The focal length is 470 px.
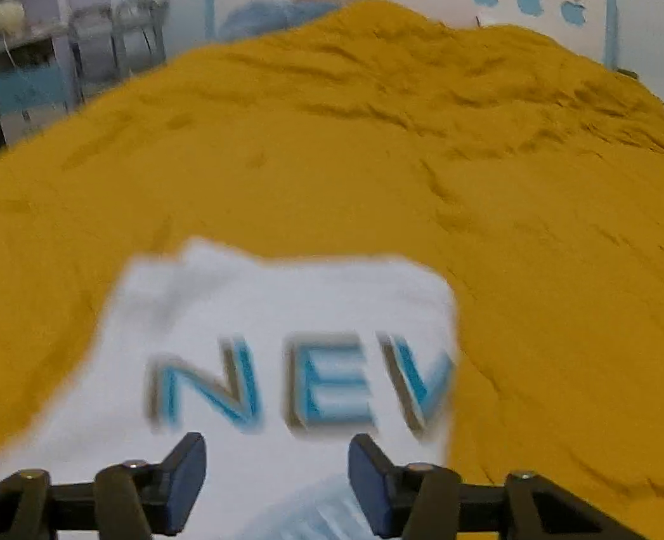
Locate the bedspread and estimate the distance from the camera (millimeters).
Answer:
(538, 221), 545 millimeters

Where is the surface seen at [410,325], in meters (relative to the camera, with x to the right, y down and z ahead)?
(0.059, 0.040, 0.349)

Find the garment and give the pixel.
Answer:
[285, 349]

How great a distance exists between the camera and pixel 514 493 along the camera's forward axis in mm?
81

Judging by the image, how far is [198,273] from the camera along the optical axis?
0.382 meters

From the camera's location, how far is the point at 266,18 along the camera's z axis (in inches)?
50.02

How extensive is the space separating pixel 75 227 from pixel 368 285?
1.194 ft

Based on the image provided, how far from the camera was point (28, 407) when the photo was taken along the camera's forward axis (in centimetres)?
29.0

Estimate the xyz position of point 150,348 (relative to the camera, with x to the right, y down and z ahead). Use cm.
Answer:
(-12.7, 5.4, 31.2)

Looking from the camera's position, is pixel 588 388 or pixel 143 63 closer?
pixel 588 388

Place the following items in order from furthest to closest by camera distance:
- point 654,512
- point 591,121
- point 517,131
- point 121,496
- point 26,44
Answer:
point 26,44 → point 591,121 → point 517,131 → point 654,512 → point 121,496

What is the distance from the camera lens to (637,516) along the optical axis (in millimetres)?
232

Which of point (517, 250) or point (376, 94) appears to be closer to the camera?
point (517, 250)

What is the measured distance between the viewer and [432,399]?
0.964ft

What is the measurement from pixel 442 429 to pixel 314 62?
107.4 cm

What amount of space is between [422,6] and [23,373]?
5.612ft

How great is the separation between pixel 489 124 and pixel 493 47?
1.635 feet

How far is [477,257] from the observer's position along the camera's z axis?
0.474m

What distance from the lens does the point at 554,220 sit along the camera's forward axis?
552mm
